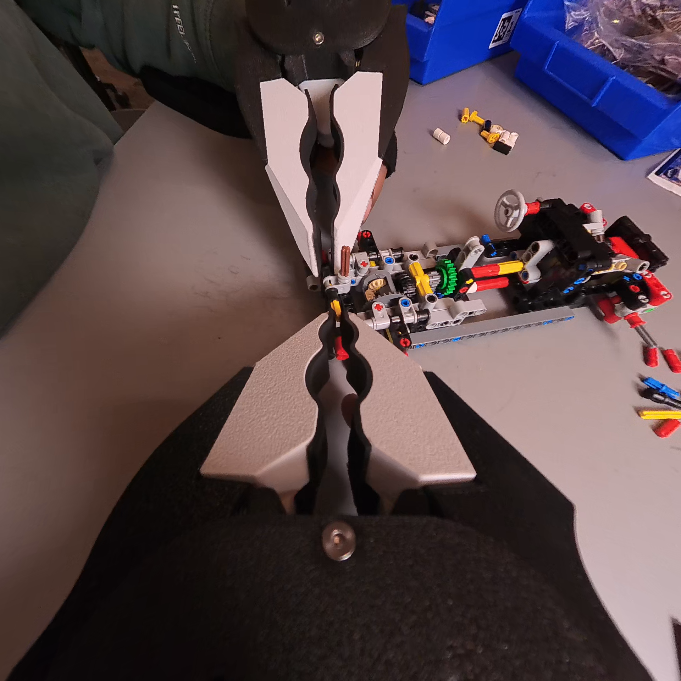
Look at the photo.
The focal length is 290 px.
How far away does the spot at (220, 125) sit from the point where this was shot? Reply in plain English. Along the camera's viewing axis, the spot at (220, 125) is 27.2 cm out.
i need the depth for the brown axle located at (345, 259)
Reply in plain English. The brown axle located at (345, 259) lies at roughly 15.3 cm from the camera.
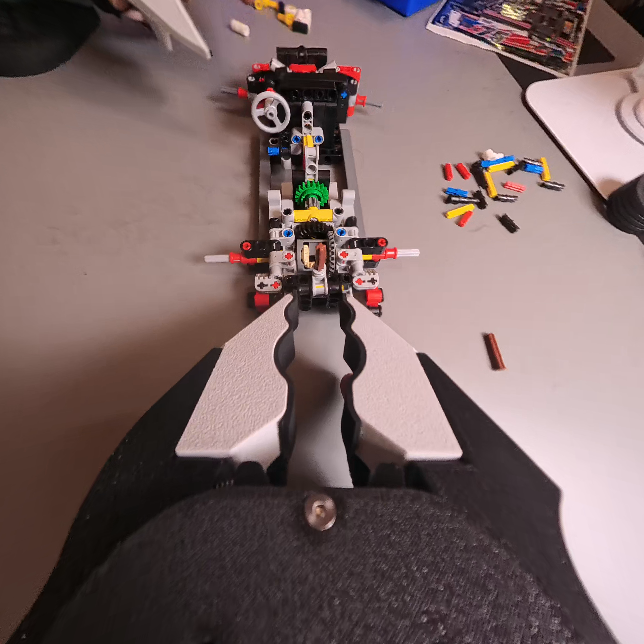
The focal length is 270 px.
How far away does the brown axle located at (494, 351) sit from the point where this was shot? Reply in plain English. Along the camera's viewing axis, the brown axle located at (494, 351) is 16.9 cm out.
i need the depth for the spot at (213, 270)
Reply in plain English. The spot at (213, 270) lies at roughly 18.2 cm from the camera.
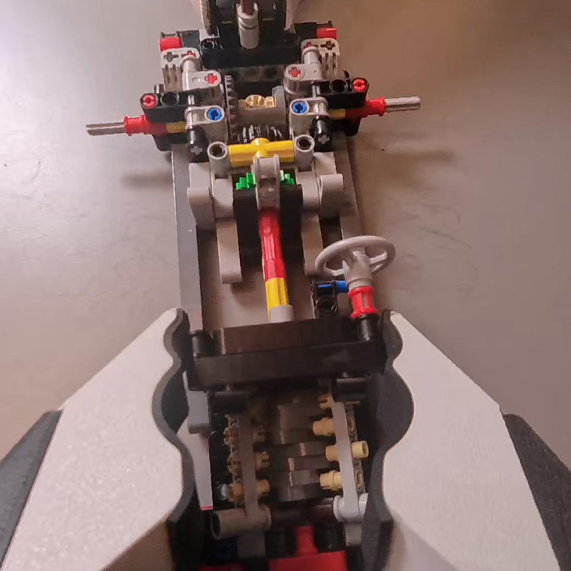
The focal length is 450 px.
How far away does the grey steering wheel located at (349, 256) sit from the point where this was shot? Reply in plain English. Along the camera's viewing axis, the grey steering wheel located at (349, 256) is 14.8 cm out.
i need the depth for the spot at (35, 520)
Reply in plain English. The spot at (35, 520) lies at roughly 6.4 cm from the camera.
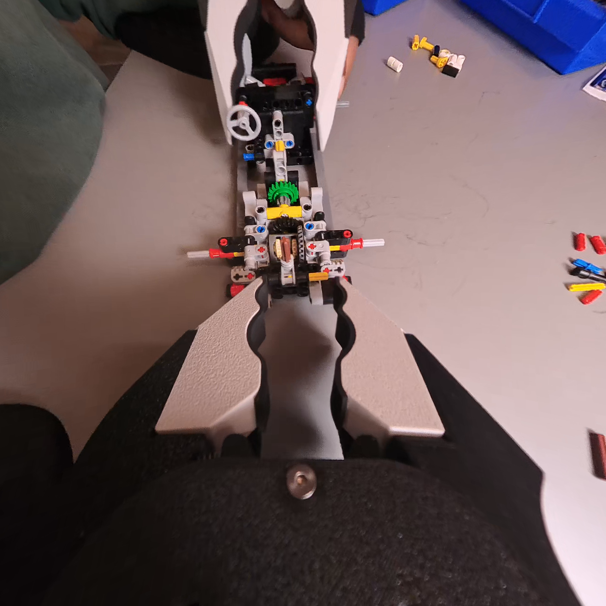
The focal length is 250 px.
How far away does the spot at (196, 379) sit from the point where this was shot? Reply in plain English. Along the camera's viewing axis, the spot at (196, 379) is 7.5 cm out.
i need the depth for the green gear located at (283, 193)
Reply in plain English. The green gear located at (283, 193) lies at roughly 17.3 cm from the camera.
